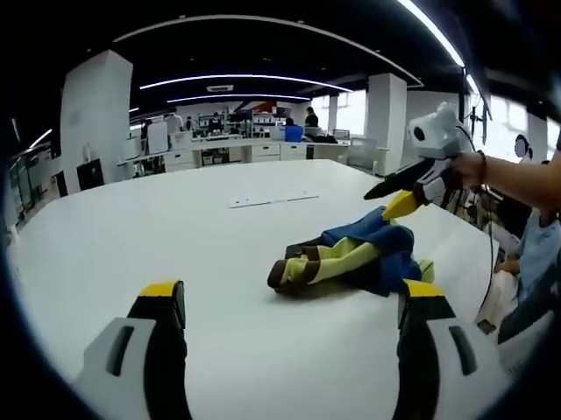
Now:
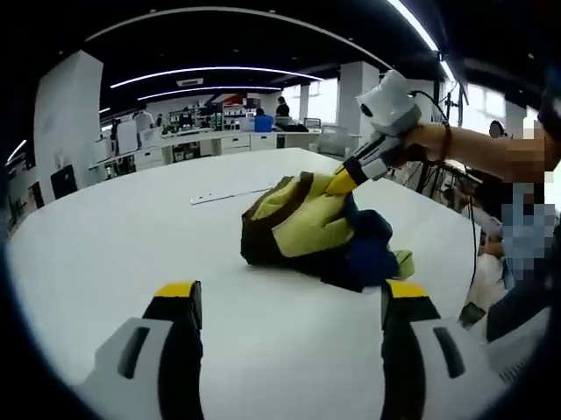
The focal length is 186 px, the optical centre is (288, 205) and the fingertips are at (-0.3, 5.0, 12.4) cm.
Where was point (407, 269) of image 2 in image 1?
[428, 278]
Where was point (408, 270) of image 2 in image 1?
[429, 279]
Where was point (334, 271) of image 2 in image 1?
[362, 278]
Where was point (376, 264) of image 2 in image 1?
[401, 273]
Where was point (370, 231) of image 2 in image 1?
[396, 241]
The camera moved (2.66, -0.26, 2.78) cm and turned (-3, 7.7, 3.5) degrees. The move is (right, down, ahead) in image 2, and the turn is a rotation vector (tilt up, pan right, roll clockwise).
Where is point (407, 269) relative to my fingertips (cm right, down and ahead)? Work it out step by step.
In image 1: (428, 278)
Lens distortion: too large to triangulate
Depth by eye ≈ 25.1 cm
Right of the camera ≈ 19.8 cm
Down from the camera ≈ 10.9 cm
Offset = (right, down, depth) − fingertips = (19.8, 10.9, 25.1) − (-0.3, 5.0, 12.4) = (20.1, 5.9, 12.7) cm
Is that point where the fingertips would close? no
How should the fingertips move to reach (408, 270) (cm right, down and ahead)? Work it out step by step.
In image 1: (429, 279)
Lens distortion: too large to triangulate
Depth by eye ≈ 25.1 cm
Right of the camera ≈ 20.1 cm
Down from the camera ≈ 11.1 cm
Offset = (right, down, depth) − fingertips = (20.1, 11.1, 25.1) − (-0.3, 5.0, 12.4) = (20.4, 6.1, 12.7) cm
Is that point where the fingertips would close? no
